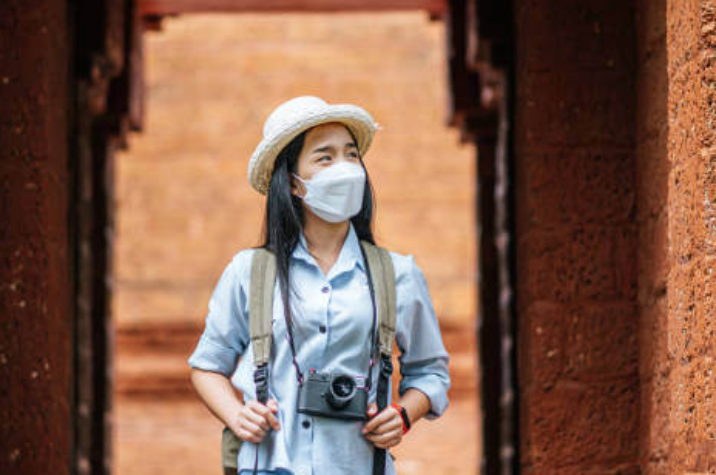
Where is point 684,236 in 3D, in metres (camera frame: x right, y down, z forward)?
(0.95, 0.00, 8.15)

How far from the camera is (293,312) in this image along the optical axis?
7.53m

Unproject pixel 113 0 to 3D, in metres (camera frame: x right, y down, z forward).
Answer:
(-1.34, -1.30, 15.37)

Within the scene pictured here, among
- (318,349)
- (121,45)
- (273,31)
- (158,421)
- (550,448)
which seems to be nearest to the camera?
(318,349)

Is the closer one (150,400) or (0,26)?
(0,26)

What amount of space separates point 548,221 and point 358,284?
12.7 feet

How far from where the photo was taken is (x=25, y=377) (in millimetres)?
11472

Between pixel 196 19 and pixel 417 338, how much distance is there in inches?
1426

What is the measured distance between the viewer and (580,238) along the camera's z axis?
1142cm

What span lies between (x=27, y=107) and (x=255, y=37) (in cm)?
3168

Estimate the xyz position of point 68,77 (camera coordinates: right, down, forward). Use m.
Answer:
(-1.45, -0.80, 14.03)

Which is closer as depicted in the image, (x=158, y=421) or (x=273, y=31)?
(x=158, y=421)

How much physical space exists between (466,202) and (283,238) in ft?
111

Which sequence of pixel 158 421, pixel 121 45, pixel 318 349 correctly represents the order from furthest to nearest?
pixel 158 421
pixel 121 45
pixel 318 349

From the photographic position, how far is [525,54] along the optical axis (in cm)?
1173

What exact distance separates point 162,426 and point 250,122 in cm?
716

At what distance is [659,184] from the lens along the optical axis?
10.6m

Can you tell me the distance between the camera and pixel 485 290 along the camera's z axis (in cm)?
2047

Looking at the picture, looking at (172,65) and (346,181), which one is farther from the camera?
(172,65)

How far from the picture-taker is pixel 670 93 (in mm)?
8549

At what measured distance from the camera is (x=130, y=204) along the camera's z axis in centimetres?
4090

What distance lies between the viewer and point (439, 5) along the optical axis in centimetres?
1895

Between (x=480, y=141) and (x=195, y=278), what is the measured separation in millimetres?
19815
